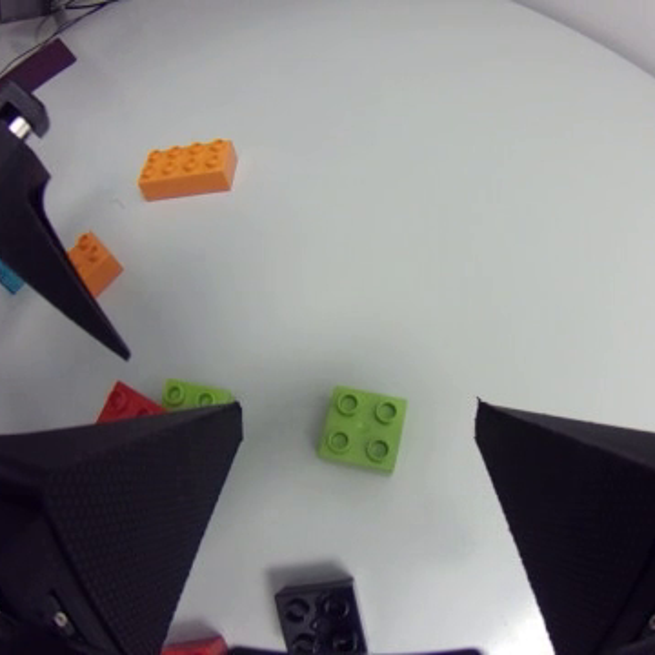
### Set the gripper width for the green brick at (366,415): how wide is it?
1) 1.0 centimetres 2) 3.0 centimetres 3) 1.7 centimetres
2

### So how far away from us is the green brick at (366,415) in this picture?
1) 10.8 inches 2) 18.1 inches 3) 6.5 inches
3

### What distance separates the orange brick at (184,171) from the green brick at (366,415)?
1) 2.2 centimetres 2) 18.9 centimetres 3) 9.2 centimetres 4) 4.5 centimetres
2

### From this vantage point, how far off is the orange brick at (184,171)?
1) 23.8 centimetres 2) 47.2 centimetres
1

